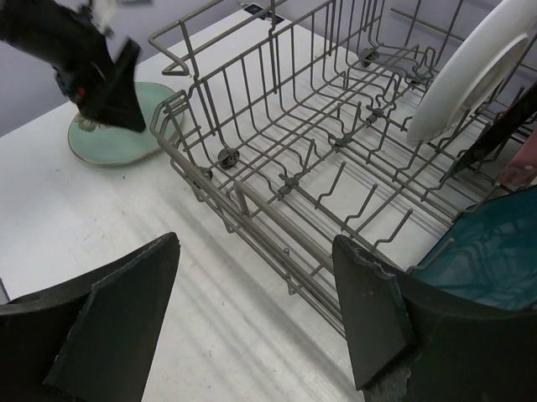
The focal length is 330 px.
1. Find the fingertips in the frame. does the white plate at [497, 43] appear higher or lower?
In the frame, the white plate at [497, 43] appears higher than the fingertips.
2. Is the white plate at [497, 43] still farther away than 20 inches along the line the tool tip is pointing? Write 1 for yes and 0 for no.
0
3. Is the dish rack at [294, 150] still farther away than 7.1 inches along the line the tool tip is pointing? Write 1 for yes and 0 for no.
1
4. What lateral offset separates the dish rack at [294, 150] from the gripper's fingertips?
1.6 inches right, approximately.
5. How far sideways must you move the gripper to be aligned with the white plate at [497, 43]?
Close to 8.8 inches right.
